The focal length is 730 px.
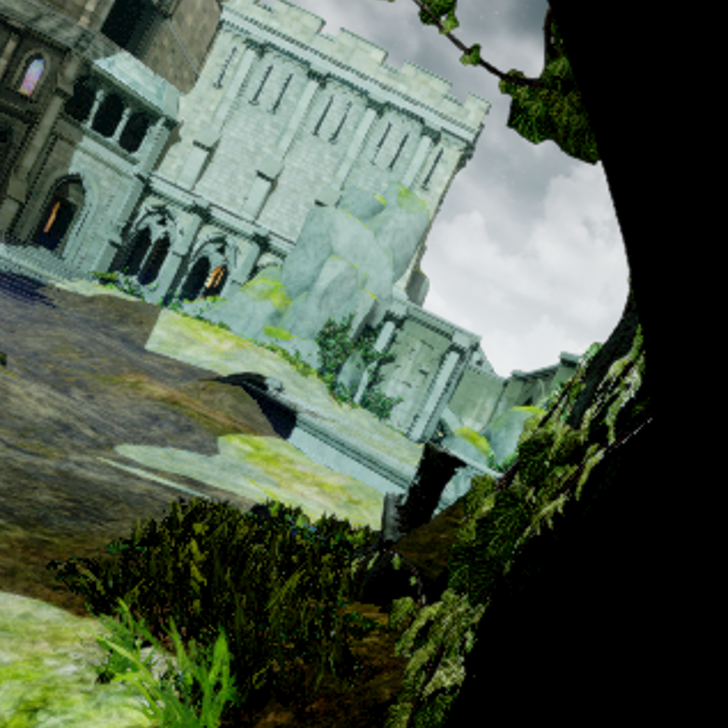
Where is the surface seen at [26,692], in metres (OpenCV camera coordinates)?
(-1.56, 1.53, 3.42)

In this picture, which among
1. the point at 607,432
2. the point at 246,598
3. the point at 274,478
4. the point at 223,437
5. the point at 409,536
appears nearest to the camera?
the point at 607,432

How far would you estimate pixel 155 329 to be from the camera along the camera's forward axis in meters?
28.8

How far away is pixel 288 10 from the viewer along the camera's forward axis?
38.5m

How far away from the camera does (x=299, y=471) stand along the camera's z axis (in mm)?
15893

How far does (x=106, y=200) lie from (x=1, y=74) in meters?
6.52

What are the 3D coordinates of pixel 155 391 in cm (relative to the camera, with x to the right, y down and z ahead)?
(-499, 73, 1818)

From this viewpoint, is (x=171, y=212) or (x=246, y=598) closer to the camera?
(x=246, y=598)

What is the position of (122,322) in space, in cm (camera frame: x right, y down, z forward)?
(-899, -145, 2864)

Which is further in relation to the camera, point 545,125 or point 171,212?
point 171,212

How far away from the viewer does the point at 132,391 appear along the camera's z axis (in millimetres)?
17687

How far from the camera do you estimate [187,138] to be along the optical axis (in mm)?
38216

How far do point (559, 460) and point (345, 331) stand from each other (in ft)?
104

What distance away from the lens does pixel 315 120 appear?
1506 inches

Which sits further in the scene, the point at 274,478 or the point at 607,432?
the point at 274,478

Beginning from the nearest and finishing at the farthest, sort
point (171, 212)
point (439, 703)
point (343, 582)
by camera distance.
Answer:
point (439, 703) < point (343, 582) < point (171, 212)

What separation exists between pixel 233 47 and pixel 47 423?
31814mm

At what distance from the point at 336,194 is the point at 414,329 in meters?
7.79

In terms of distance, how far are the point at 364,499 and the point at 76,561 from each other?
10.1 metres

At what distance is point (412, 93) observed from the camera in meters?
37.9

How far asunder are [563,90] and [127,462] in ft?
32.0

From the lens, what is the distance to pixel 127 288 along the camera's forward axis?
37717 millimetres

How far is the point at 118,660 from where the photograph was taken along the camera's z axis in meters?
3.48
